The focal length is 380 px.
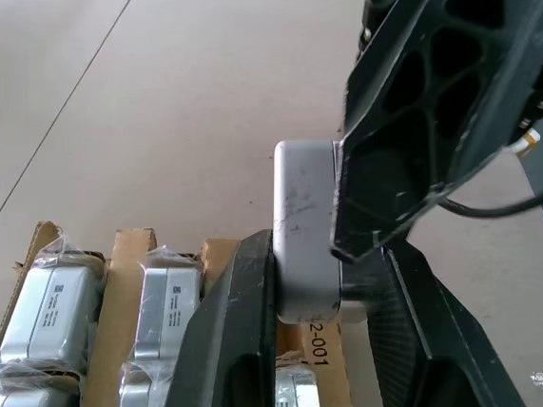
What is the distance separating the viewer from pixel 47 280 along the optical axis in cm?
15.8

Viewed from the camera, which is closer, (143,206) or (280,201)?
(280,201)

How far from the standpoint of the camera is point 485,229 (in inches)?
10.50

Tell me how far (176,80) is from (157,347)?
0.232 metres

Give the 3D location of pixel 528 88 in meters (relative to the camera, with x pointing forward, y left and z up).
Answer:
(0.060, -0.042, 0.019)

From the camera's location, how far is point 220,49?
1.145 ft

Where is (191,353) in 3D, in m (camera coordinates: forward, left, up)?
(0.061, 0.013, -0.025)

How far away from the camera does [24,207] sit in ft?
0.712

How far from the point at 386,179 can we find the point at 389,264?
0.022 m

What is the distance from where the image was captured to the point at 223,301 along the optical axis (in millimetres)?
69

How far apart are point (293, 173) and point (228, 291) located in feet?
0.096

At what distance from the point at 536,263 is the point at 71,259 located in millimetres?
290

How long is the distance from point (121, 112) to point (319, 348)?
21.9 centimetres

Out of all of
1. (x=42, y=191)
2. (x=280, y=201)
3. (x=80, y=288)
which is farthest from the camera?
(x=42, y=191)

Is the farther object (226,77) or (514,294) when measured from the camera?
(226,77)

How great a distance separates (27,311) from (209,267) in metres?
0.077

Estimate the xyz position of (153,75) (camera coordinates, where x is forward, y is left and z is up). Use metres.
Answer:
(0.311, 0.096, 0.105)

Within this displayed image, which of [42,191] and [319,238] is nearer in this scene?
[319,238]

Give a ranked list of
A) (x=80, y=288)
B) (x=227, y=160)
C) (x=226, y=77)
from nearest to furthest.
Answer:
(x=80, y=288) → (x=227, y=160) → (x=226, y=77)

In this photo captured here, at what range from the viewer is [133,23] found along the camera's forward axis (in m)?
0.351

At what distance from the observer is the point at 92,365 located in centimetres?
15.1

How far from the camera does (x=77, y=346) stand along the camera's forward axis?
14.7 cm

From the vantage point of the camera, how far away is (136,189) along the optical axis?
0.240 metres
